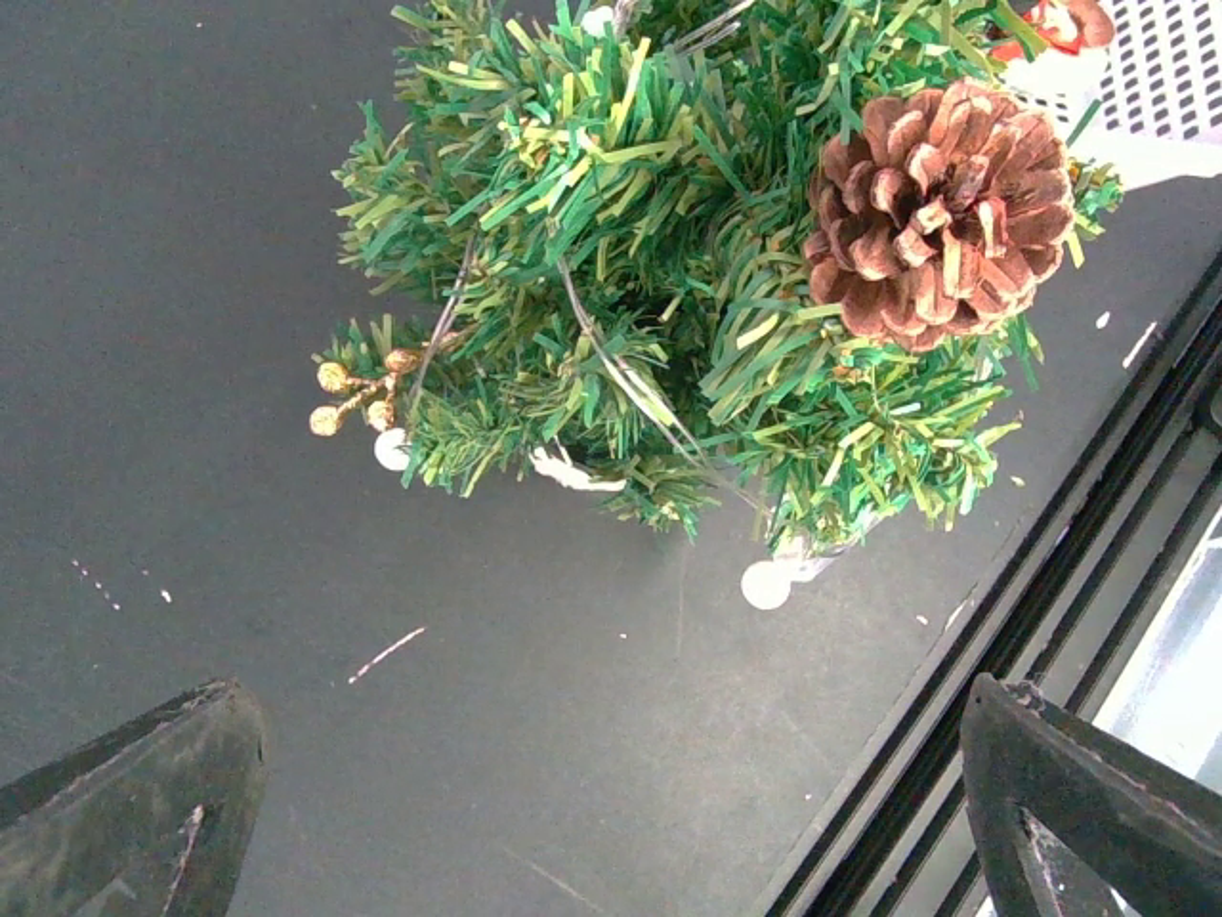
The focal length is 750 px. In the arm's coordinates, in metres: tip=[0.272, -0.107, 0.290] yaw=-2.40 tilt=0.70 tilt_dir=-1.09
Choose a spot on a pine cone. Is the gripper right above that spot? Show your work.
Pine cone: at (944, 209)
Going straight down, the gripper lands at: (500, 660)
Offset right in the image ≈ 0.050 m
Offset up in the image ≈ 0.076 m
Image right, in the arm's axes = (cos(yaw), sin(yaw)) = (cos(-2.40), sin(-2.40)) = (-0.737, -0.675)
Image up, in the arm's axes = (-sin(yaw), cos(yaw)) = (0.675, -0.737)
Move = offset right * image right + offset up * image up = 0.050 * (-0.737, -0.675) + 0.076 * (0.675, -0.737) = (0.014, -0.090) m
Goal = tip + move = (0.272, -0.107) + (0.014, -0.090) = (0.286, -0.197) m
Distance to move = sqrt(0.014^2 + (-0.090)^2) = 0.091 m
Lined up (within 0.02 m)? 0.091 >= 0.02, so no
